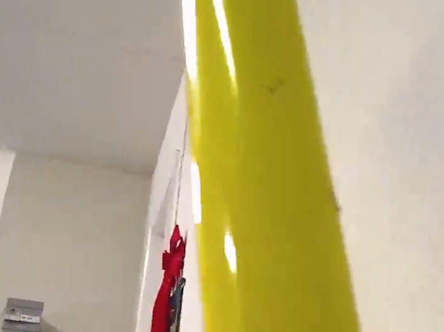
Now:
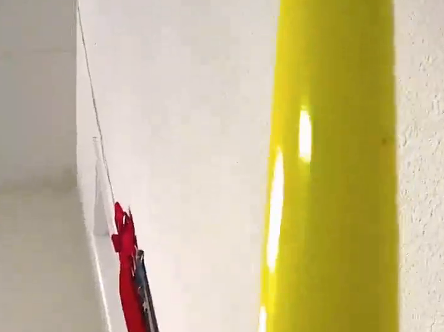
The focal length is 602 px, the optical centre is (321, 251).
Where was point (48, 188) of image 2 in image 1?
[125, 173]
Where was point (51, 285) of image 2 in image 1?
[99, 266]
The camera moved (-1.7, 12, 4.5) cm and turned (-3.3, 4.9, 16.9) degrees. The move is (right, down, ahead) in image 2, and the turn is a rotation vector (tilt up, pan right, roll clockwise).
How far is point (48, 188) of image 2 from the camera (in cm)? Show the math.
Match in image 1: (125, 173)
Lens distortion: too large to triangulate
Depth ≈ 383.0 cm
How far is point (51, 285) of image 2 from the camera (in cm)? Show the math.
Match in image 1: (99, 266)
Lens distortion: too large to triangulate
Depth ≈ 353.2 cm
